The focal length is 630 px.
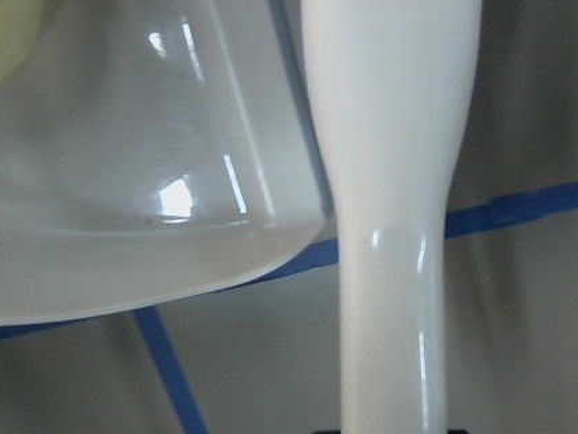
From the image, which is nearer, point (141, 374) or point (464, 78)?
point (464, 78)

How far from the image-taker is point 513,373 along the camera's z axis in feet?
0.78

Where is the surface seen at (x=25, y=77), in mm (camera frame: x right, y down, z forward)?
(-87, -46, 220)

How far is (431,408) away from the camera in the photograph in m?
0.13

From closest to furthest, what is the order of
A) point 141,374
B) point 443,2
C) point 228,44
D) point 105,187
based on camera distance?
point 443,2, point 228,44, point 105,187, point 141,374

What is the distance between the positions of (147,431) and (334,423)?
7.8cm

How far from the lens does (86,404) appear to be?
10.41 inches

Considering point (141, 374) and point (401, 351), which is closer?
point (401, 351)

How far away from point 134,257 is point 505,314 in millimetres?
139

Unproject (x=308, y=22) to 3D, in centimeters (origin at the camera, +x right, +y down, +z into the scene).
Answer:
(0.4, -4.0, 13.3)

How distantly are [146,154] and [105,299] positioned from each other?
0.06m

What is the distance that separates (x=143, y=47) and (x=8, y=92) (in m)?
0.05

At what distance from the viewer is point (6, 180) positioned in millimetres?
234

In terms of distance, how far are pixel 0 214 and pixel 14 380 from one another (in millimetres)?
72

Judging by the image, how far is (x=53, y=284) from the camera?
244mm

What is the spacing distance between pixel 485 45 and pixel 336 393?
0.14 m

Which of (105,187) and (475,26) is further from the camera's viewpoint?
(105,187)

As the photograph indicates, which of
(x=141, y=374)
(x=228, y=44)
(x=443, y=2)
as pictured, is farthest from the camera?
(x=141, y=374)

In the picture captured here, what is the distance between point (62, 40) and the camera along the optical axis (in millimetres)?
214

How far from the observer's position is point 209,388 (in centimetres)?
25.5

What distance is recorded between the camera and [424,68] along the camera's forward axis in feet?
0.41

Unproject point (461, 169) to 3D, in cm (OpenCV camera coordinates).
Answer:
(5.9, -1.6, 21.2)

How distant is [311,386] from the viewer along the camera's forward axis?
24.9 centimetres
